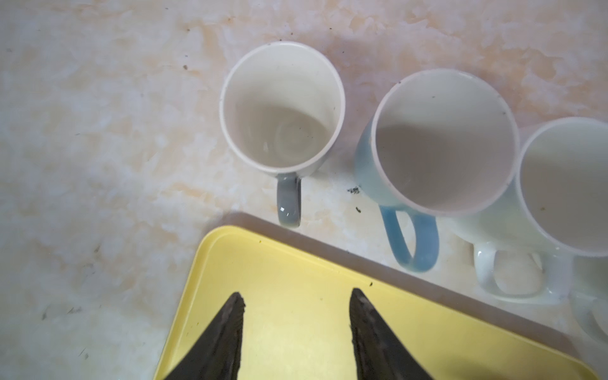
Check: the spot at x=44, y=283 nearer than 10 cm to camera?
No

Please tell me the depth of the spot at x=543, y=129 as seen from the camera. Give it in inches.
5.2 in

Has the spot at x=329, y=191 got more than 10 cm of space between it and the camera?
Yes

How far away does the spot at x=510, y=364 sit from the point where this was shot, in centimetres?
19.4 cm

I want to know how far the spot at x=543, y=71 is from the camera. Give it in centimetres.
22.1 cm

